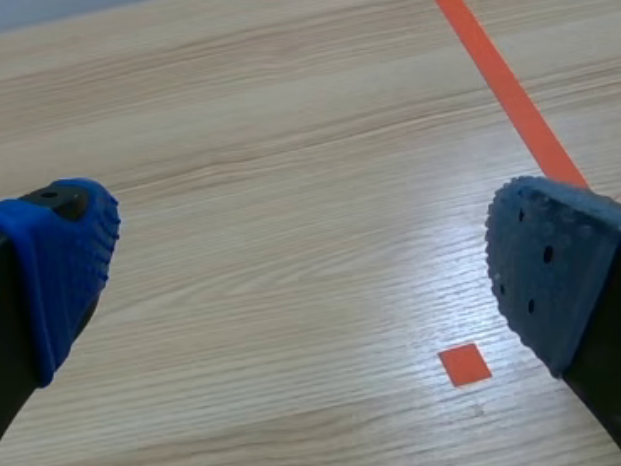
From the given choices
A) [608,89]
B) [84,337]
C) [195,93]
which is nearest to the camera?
[84,337]

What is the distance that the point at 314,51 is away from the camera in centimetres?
49.6

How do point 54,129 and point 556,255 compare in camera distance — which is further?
point 54,129

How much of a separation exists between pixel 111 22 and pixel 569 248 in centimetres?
52.1

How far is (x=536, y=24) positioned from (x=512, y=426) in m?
0.30

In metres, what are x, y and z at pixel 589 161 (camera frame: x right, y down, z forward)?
(0.169, -0.044, 0.415)

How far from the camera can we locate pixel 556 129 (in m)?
0.43

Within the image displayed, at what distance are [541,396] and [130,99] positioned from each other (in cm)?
33.9

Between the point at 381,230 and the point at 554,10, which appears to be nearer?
the point at 381,230

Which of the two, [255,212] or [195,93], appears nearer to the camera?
[255,212]

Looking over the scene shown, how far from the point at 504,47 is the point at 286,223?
0.21 m

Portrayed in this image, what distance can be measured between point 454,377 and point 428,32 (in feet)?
0.90

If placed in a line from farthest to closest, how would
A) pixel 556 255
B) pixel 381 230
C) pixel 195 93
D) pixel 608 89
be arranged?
pixel 195 93 → pixel 608 89 → pixel 381 230 → pixel 556 255

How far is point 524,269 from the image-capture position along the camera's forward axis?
0.386ft

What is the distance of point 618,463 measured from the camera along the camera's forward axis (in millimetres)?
314

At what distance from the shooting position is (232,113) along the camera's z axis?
1.523ft

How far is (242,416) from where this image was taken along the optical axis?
33.7 cm

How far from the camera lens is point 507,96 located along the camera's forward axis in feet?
1.48

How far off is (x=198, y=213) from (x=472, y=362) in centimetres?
18.3

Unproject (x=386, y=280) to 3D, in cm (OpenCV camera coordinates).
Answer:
(4.2, 2.6, 37.8)

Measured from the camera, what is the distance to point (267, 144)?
0.44 metres

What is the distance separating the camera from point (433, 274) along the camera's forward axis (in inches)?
14.87

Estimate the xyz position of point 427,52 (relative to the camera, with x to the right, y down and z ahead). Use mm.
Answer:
(85, -133, 484)
